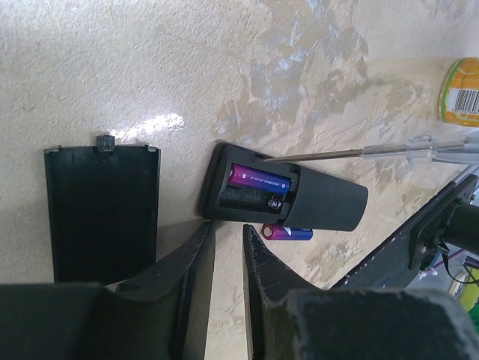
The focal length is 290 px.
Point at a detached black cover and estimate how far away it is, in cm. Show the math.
Location: (102, 187)
Edges: (49, 210), (157, 210)
Apparent size = 157 - 49 = 108 px
True size ≈ 3.9 cm
Distance = focal length · true size / apparent size = 290 · 3.9 / 108 = 10.5 cm
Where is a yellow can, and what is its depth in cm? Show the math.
Location: (459, 93)
Edges: (458, 61), (458, 124)
Apparent size = 124 - 61 = 63 px
True size ≈ 6.0 cm
Distance = focal length · true size / apparent size = 290 · 6.0 / 63 = 27.6 cm
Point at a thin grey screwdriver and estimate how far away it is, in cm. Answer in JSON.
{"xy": [456, 148], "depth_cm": 8.9}
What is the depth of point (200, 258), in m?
0.11
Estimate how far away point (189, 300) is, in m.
0.09
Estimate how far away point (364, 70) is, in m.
0.19
